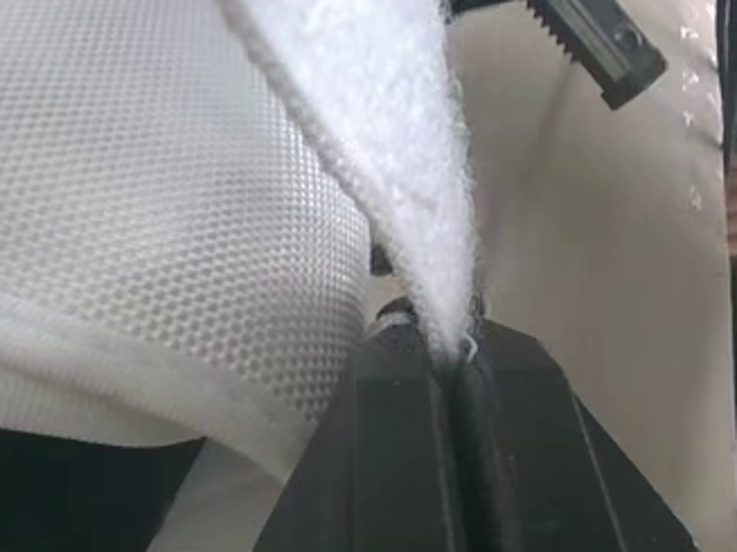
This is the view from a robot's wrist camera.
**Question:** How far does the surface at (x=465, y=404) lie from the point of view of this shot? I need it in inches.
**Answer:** Approximately 2.9 in.

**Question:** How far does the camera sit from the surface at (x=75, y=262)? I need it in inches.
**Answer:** About 3.6 in.

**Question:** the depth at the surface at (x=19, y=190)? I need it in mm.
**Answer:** I'd estimate 96 mm.

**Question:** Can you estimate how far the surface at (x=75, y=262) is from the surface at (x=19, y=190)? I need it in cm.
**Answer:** 1.2 cm

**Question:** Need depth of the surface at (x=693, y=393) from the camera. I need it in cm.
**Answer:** It's about 28.9 cm away.

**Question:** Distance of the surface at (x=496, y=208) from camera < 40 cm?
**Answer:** yes

